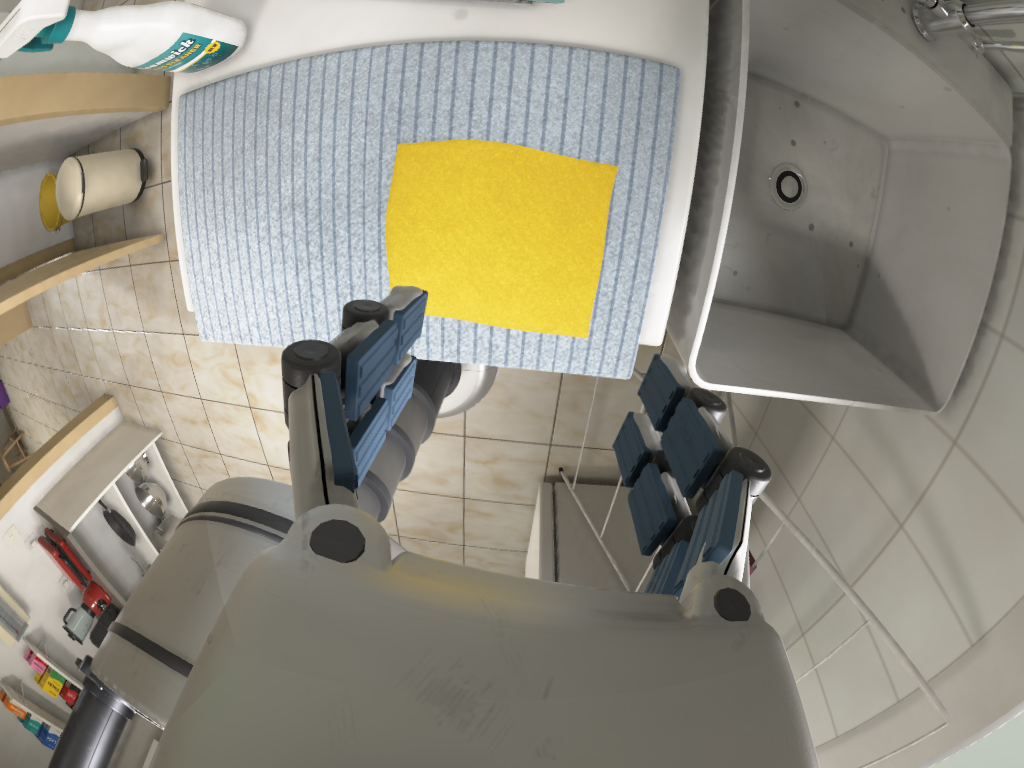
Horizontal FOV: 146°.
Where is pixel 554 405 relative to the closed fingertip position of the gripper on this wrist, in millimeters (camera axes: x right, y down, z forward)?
(147, 75, 1293)

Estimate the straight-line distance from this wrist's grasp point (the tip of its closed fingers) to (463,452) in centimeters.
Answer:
146.1

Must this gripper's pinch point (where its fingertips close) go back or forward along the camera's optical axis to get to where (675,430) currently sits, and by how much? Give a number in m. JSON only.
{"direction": "back", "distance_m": 0.028}

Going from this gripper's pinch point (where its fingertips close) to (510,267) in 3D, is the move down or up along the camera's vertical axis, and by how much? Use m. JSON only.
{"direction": "up", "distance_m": 0.110}

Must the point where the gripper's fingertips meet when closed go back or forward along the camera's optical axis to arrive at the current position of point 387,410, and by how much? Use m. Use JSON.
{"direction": "back", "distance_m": 0.019}

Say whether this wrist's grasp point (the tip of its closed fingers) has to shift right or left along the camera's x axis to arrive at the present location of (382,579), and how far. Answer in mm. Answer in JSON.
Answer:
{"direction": "left", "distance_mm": 22}

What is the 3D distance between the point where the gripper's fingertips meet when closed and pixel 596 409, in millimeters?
1329

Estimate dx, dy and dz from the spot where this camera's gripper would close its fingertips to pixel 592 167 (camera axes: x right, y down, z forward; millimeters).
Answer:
(64, -190, 162)

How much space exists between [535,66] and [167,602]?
0.54 m

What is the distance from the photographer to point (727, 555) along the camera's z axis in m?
0.07

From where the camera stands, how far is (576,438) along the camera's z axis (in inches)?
59.32

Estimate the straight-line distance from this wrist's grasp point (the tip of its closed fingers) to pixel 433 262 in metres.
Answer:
0.26

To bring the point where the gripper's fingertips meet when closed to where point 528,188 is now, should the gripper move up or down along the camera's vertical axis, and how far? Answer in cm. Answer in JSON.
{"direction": "up", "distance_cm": 17.3}

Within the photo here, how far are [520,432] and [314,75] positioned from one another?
1.34m

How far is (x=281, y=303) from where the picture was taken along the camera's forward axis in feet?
1.27

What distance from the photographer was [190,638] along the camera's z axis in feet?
0.60

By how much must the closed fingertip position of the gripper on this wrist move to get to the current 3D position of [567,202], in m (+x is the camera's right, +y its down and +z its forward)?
(0.043, -0.162, 0.179)

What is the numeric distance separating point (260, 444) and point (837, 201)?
7.299 ft

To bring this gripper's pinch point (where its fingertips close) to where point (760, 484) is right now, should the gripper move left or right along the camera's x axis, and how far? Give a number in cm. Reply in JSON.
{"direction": "right", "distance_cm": 5.9}

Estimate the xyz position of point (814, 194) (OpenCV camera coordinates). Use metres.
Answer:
(0.567, -0.355, 0.547)
